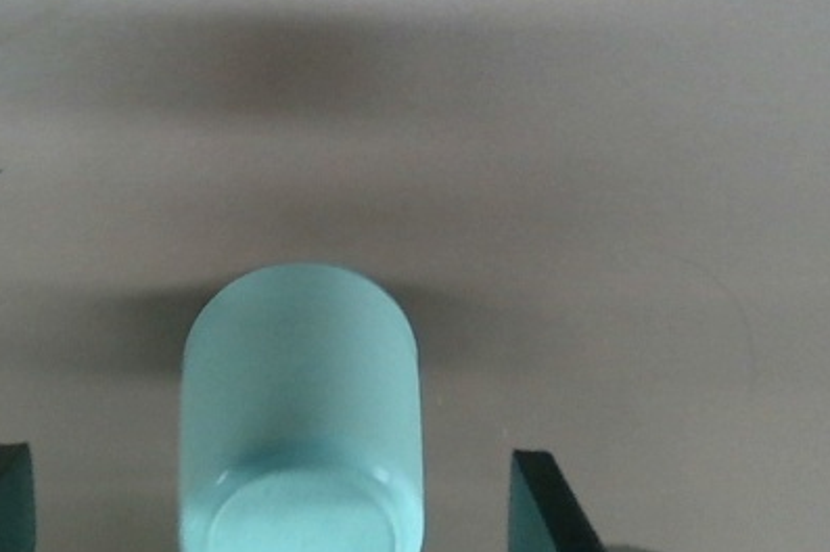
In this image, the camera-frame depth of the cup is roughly 6.7 in.
